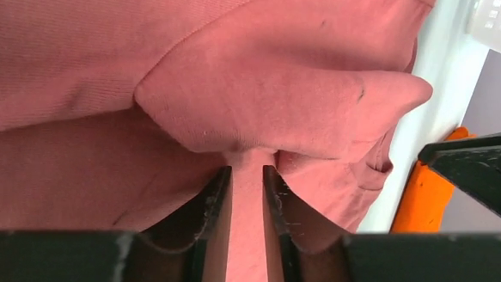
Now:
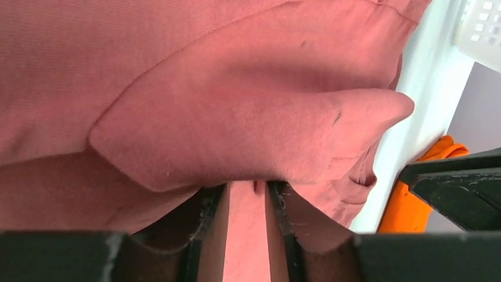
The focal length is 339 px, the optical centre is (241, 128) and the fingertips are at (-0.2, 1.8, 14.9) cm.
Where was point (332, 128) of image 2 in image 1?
[356, 105]
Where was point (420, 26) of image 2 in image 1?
[434, 12]
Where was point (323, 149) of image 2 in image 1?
[347, 124]
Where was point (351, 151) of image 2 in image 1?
[369, 135]
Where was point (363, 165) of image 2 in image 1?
[380, 151]
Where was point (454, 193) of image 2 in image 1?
[473, 169]
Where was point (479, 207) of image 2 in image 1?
[500, 183]
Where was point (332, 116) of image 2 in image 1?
[355, 92]
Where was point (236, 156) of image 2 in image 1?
[266, 122]
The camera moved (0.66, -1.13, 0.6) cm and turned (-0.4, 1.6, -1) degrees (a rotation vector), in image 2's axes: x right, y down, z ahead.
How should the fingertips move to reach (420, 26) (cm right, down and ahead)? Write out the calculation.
In image 1: (434, 12)
Lens distortion: small
Corrected for the turn = (434, 12) rotated by (0.4, -1.6, 1) degrees = (424, 14)
Disparity in y = 14 - 26 = -12 px
Pixels from centre = 14 - 128 = -114 px
Depth = (focal length · move down - pixels from centre · move ahead) / disparity = (339 · (-1.13) - (-114) · 0.6) / (-12) = (-383.07 - (-68.4)) / (-12) = -314.67 / (-12) = 26.2 cm
Right of the camera ≈ 14.1 cm
Down from the camera ≈ -8.0 cm
From the fingertips = (right, down, depth) - fingertips = (14.1, -8.0, 26.2) - (-0.2, 1.8, 14.9) = (14.3, -9.8, 11.3) cm
Between the fingers? no
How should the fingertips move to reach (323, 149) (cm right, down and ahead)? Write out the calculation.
In image 1: (347, 124)
Lens distortion: small
Corrected for the turn = (347, 124) rotated by (0.4, -1.6, 1) degrees = (337, 123)
Disparity in y = 123 - 149 = -26 px
Pixels from centre = 123 - 128 = -5 px
Depth = (focal length · move down - pixels from centre · move ahead) / disparity = (339 · (-1.13) - (-5) · 0.6) / (-26) = (-383.07 - (-3)) / (-26) = -380.07 / (-26) = 14.6 cm
Right of the camera = (x - centre x) · depth / focal length = (323 - 241) · 14.6 / 339 = 3.5 cm
Down from the camera = (y - centre y) · depth / focal length = (149 - 128) · 14.6 / 339 = 0.9 cm
From the fingertips = (right, down, depth) - fingertips = (3.5, 0.9, 14.6) - (-0.2, 1.8, 14.9) = (3.7, -0.9, -0.3) cm
Between the fingers? maybe
